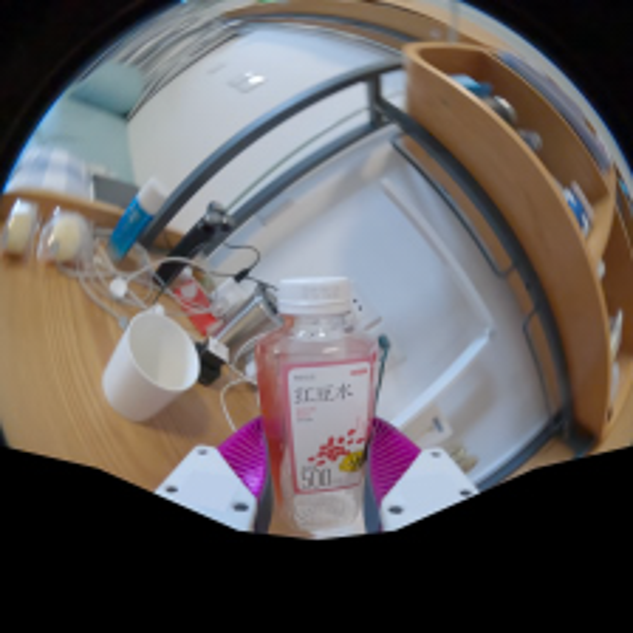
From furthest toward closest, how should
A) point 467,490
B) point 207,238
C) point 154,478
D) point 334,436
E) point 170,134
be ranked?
point 170,134
point 207,238
point 154,478
point 334,436
point 467,490

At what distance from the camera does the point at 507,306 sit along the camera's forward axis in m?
0.393

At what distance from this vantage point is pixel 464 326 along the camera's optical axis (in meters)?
0.414

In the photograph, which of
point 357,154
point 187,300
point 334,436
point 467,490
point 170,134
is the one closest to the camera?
point 467,490

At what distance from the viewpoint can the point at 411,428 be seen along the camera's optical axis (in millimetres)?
397

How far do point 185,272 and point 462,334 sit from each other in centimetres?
52.3

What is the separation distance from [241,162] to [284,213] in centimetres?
20.1

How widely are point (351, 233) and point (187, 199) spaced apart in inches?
11.70

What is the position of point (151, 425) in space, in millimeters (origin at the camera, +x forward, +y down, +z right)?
(190, 112, -170)

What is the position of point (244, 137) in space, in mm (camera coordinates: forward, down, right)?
(264, -247, -101)

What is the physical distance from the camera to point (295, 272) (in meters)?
0.473

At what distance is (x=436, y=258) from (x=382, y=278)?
11.3 cm

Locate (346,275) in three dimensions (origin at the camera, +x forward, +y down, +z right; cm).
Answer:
(45.3, -7.4, 5.3)

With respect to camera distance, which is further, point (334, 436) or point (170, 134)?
point (170, 134)

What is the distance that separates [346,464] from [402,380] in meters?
0.367

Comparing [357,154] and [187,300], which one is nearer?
[187,300]

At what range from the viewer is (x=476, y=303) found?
1.071 feet

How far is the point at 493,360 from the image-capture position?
40.3cm

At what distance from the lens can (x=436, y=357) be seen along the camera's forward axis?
42.7cm

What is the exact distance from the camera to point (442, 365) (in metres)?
0.425

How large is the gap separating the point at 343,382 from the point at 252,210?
17.51 inches

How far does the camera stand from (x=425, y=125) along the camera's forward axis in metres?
0.286

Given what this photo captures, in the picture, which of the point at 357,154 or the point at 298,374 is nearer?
the point at 298,374
